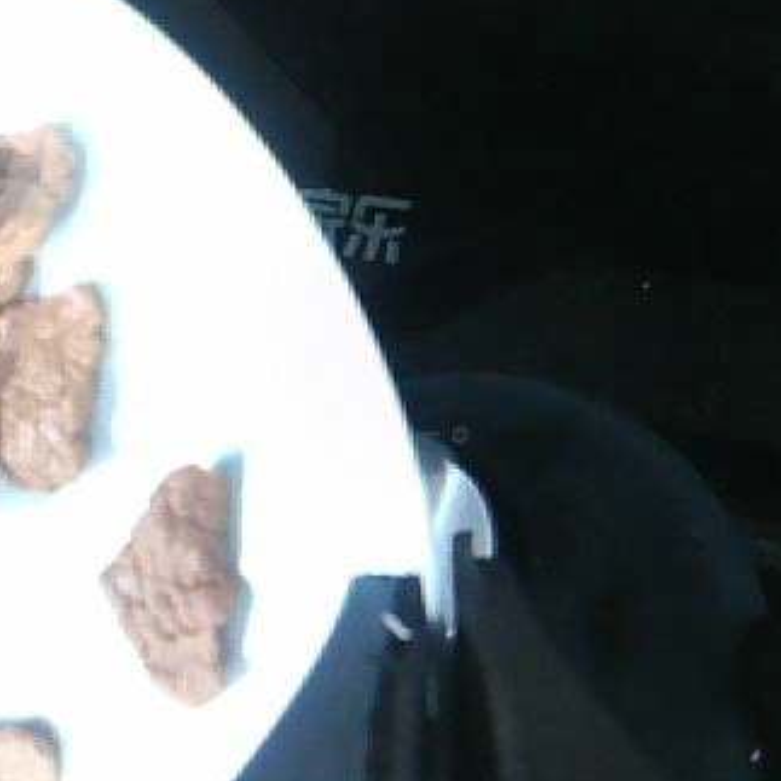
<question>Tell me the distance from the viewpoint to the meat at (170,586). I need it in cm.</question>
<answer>13.1 cm</answer>
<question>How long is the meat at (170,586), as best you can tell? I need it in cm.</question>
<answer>2.3 cm</answer>
